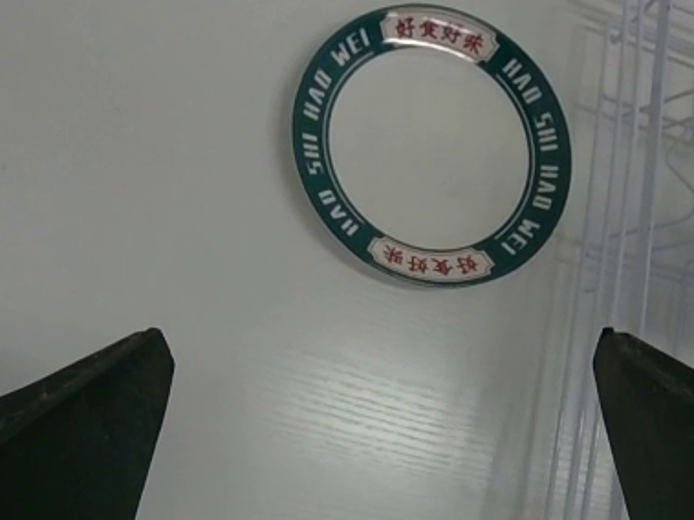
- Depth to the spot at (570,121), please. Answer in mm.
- Approximately 473 mm.
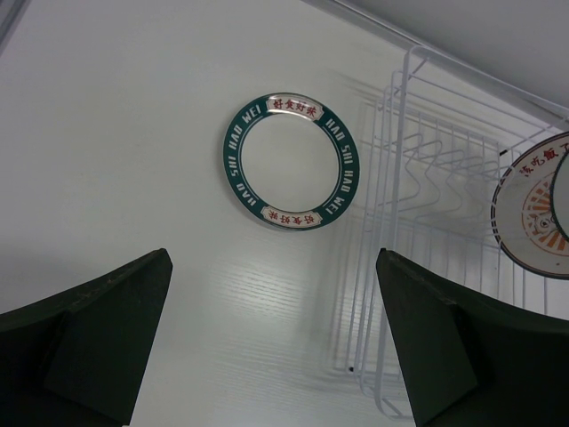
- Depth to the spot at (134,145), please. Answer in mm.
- Approximately 389 mm.
